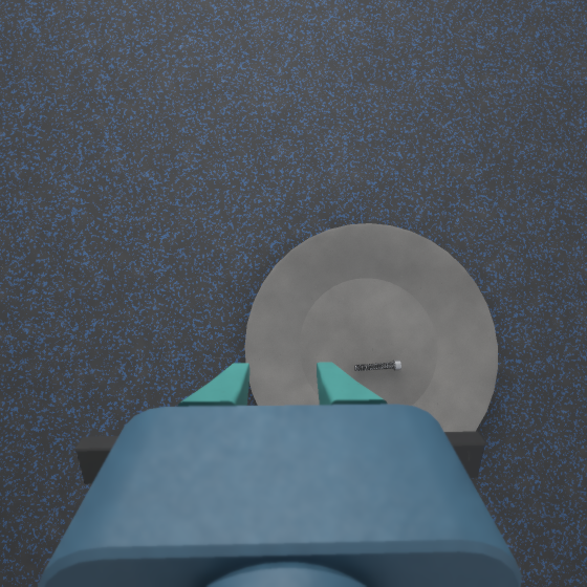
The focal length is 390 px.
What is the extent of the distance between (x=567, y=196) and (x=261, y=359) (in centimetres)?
34.5

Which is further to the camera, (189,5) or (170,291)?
(189,5)

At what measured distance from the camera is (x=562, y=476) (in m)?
0.345

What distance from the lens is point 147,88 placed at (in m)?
0.375

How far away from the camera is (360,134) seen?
383 millimetres

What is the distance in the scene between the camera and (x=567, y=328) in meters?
0.367

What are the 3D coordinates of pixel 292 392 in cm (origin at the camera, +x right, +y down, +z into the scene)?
(0.0, 8.5, 33.0)

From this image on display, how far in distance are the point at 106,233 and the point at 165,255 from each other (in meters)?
0.057

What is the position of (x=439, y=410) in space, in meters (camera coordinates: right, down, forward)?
(0.128, 0.102, 0.336)

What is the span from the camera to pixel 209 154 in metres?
0.369

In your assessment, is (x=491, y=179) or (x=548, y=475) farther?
(x=491, y=179)

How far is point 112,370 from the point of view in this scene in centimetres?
33.3

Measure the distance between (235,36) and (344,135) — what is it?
152 millimetres

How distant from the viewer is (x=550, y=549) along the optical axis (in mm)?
334

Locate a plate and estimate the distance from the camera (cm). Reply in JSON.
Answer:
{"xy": [374, 321], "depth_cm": 35.1}

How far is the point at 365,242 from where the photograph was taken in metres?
0.350

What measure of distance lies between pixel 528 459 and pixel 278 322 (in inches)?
10.08

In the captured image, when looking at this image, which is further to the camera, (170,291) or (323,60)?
(323,60)

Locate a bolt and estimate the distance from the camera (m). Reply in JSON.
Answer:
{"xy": [381, 366], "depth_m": 0.337}
